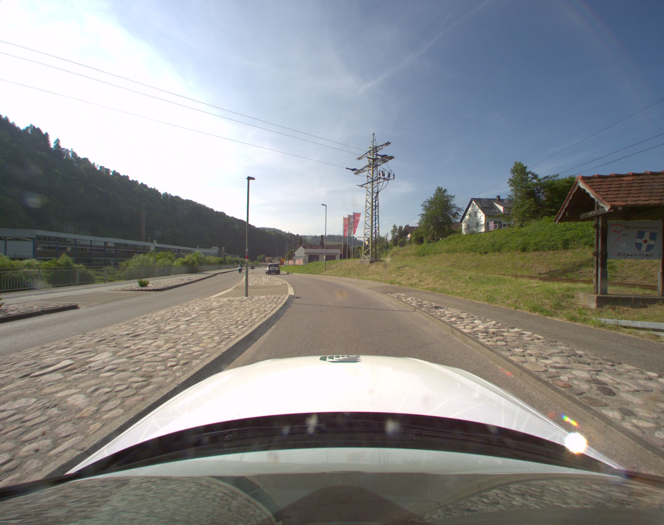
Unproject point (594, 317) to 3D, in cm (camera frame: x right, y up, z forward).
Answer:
(559, -122, 539)

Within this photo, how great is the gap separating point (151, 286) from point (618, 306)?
67.1 ft

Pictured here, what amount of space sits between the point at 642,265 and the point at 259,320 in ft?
73.5

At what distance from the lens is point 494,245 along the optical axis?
32761mm

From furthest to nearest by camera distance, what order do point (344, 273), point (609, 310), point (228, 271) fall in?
point (228, 271), point (344, 273), point (609, 310)

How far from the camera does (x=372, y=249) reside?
26.6 metres

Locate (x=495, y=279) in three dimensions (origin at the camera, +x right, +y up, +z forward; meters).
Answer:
(6.63, -0.77, 10.36)

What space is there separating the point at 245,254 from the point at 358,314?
5.47 meters

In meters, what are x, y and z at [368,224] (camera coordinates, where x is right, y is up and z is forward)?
(3.36, 3.80, 26.19)

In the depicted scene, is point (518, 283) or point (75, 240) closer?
point (518, 283)

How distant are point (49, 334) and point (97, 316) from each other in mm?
2102

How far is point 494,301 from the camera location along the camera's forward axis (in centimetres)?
814

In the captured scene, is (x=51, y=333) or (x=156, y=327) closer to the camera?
(x=156, y=327)

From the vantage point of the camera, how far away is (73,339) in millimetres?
4557

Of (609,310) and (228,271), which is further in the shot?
(228,271)

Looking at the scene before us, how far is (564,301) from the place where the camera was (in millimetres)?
6597

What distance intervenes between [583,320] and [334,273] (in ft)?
70.4

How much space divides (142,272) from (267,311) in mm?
23004

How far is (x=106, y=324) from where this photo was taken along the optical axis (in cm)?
639

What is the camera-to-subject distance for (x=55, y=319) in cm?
721

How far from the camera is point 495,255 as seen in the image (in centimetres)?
3098

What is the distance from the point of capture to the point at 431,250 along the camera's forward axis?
53661 mm

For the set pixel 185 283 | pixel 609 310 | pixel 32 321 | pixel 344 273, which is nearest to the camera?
pixel 609 310
